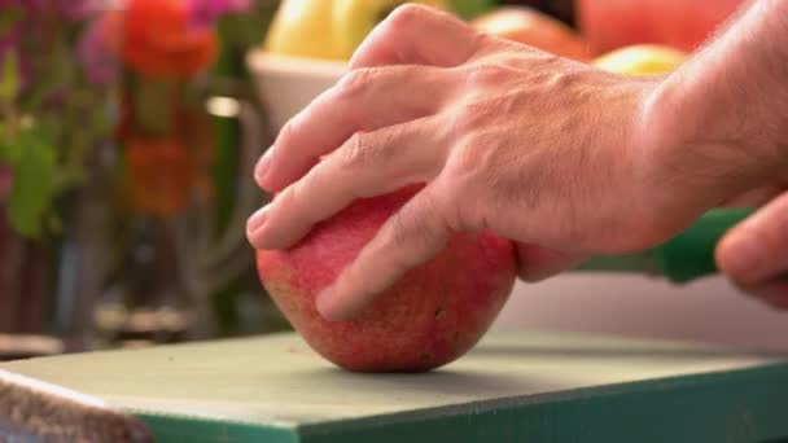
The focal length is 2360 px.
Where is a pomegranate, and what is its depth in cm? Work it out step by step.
Position in the image: (402, 308)
Edge pixels: (265, 285), (503, 301)
Apparent size = √((503 - 265)² + (301 - 285)²) = 239 px
Actual size ≈ 8.8 cm
Depth = focal length × actual size / apparent size = 2360 × 8.8 / 239 = 86.9 cm
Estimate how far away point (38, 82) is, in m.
1.244
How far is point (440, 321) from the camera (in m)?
0.868
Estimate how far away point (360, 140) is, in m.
0.845
